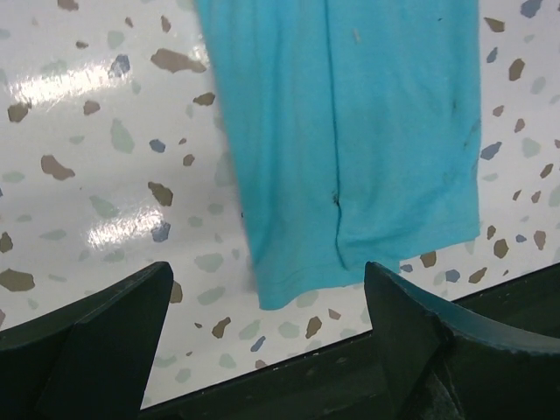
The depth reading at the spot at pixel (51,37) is 19 cm.
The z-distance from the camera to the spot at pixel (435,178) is 26 cm.
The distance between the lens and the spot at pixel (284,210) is 24 cm.
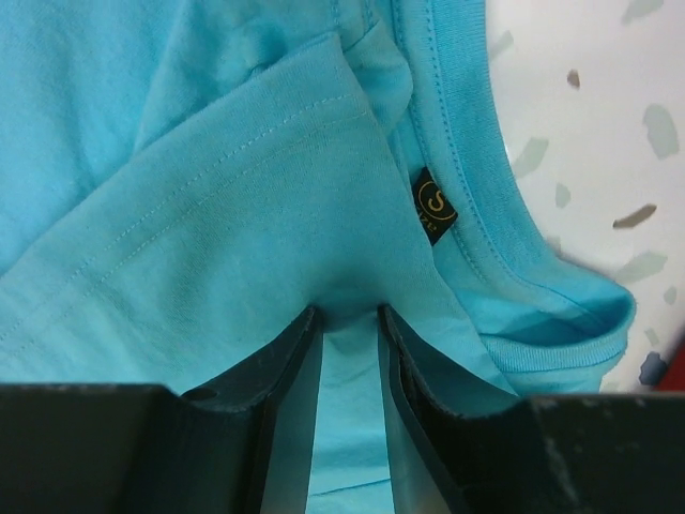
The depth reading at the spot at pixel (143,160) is 12 cm.
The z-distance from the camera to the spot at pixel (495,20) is 11 cm.
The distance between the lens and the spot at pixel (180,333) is 14 cm.
